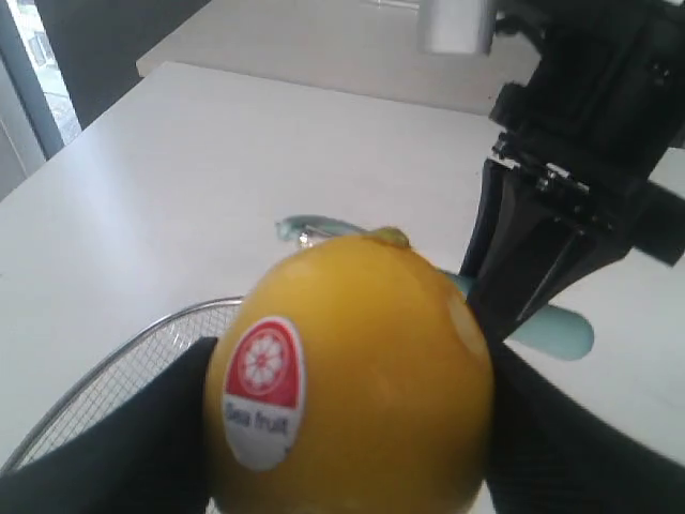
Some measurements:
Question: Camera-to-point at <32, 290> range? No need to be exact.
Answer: 406 mm.

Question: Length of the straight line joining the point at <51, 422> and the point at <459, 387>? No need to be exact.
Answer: 302 mm.

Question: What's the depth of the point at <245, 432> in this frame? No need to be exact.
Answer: 81 mm.

